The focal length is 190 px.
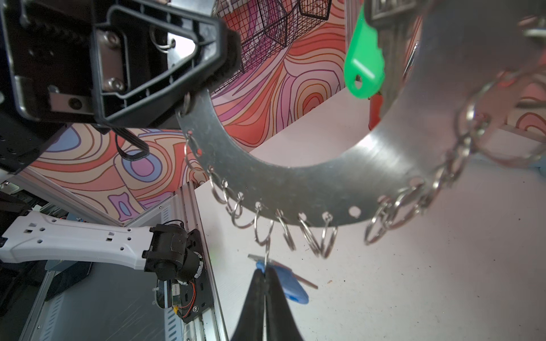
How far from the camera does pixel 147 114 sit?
10.5 centimetres

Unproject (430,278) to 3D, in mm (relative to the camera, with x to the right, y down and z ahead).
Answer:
(275, 166, 310)

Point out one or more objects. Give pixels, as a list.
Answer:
- green-tagged key (364, 68)
- blue-tagged key (291, 286)

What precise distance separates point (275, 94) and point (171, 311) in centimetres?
64.8

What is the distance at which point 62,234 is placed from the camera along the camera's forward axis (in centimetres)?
30.9

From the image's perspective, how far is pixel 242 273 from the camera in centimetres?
42.6

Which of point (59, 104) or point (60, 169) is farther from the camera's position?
point (60, 169)

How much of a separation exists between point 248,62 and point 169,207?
20.07 inches

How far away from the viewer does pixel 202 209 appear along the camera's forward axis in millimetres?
595

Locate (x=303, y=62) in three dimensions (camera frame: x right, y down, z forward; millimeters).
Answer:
(142, -344, 650)

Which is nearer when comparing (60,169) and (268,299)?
(268,299)

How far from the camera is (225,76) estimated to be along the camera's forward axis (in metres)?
0.093

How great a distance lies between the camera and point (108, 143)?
1.737 ft

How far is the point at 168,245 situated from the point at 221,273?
0.143 metres

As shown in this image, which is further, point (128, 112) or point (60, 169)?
point (60, 169)

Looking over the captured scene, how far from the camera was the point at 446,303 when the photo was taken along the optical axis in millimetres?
287

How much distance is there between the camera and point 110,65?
0.336 feet

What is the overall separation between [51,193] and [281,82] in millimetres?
737
